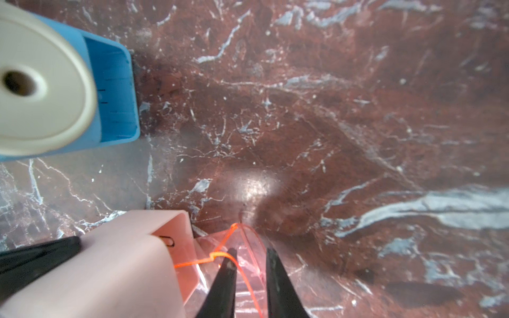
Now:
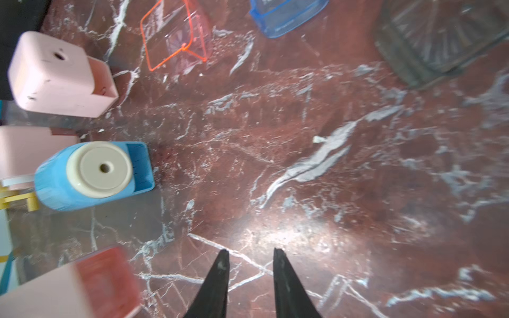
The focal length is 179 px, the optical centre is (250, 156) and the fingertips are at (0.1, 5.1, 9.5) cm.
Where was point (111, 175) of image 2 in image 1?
[39, 104]
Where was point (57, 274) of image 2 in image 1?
out of view
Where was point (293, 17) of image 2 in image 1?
out of view
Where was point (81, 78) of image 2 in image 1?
out of view
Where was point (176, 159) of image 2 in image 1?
[189, 101]
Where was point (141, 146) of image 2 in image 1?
[119, 54]
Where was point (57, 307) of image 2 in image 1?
out of view
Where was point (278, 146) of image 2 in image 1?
[430, 146]
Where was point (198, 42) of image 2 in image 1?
out of view
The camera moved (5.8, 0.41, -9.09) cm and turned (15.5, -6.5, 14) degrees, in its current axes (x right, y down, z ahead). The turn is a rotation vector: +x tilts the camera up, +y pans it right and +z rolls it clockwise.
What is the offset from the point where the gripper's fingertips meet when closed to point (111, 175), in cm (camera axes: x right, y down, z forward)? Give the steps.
Same point in image 1: (39, 104)
Lens distortion: small
With the camera's turn undone = (39, 104) rotated by (-15.5, 6.5, -14) degrees = (82, 200)
Shift in x = 82 - 111 = -29 px
Pixels from centre = 82 - 250 = -168 px
Depth = (focal length * move right - pixels from centre * move ahead) / shift = (179 * 5.8 - (-168) * (-9.09)) / (-29) = (1038.2 - 1527.12) / (-29) = -488.92 / (-29) = 16.9 cm
Right of the camera = (x - centre x) * depth / focal length = (111 - 250) * 16.9 / 179 = -13.1 cm
Down from the camera = (y - centre y) * depth / focal length = (175 - 156) * 16.9 / 179 = 1.8 cm
From the fingertips = (right, down, depth) - fingertips = (-13.1, 1.8, 16.9) - (0.1, 5.1, 9.5) = (-13.2, -3.3, 7.4) cm
Between the fingers? no
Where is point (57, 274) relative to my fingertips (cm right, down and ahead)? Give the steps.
Same point in image 1: out of view, so can't triangulate
Estimated depth ≈ 12.1 cm
Right of the camera ≈ -13.1 cm
Down from the camera ≈ 7.5 cm
From the fingertips = (right, down, depth) - fingertips = (-13.1, 7.5, 12.1) - (0.1, 5.1, 9.5) = (-13.2, 2.4, 2.6) cm
Between the fingers? no
